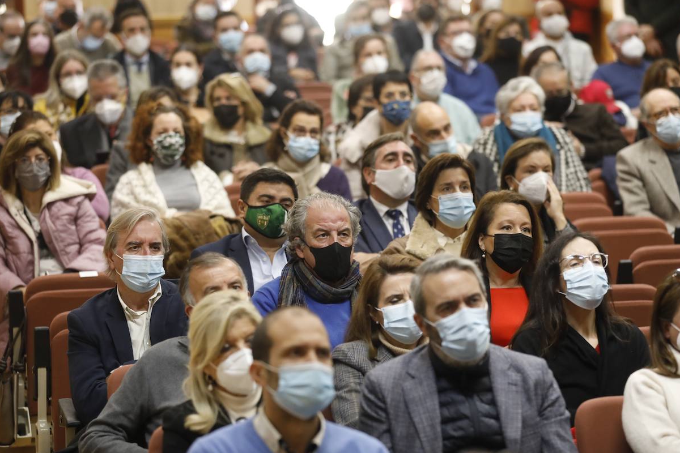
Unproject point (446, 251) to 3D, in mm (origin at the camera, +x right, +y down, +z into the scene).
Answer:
(403, 94, 8820)

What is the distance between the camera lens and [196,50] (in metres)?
17.6

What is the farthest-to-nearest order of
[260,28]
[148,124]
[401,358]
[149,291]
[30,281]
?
1. [260,28]
2. [148,124]
3. [30,281]
4. [149,291]
5. [401,358]

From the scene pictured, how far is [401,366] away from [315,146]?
18.0ft

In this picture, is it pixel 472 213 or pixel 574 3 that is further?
pixel 574 3

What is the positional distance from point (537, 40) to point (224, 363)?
13580mm

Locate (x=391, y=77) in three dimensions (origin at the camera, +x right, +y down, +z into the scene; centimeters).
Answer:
(28, -79, 1241)

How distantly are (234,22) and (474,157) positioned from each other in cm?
661

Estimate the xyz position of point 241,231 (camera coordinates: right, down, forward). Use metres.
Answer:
(-0.40, 0.02, 9.48)

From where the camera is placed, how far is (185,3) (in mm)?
24032

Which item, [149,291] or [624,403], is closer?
[624,403]

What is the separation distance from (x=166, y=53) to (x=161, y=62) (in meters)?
3.63

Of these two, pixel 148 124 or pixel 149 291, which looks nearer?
pixel 149 291

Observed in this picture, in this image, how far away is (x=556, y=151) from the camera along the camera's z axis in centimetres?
1208

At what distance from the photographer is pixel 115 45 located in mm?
17219

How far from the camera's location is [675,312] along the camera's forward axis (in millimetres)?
6383

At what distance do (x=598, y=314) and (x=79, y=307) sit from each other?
72.4 inches

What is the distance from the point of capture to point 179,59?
15.4 meters

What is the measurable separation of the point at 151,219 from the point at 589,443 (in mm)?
2294

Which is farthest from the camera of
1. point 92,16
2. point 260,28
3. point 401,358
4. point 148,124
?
point 260,28

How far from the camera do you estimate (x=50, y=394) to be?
820 centimetres

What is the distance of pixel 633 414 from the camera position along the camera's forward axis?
6175 mm

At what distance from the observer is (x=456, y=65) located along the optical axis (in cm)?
1650
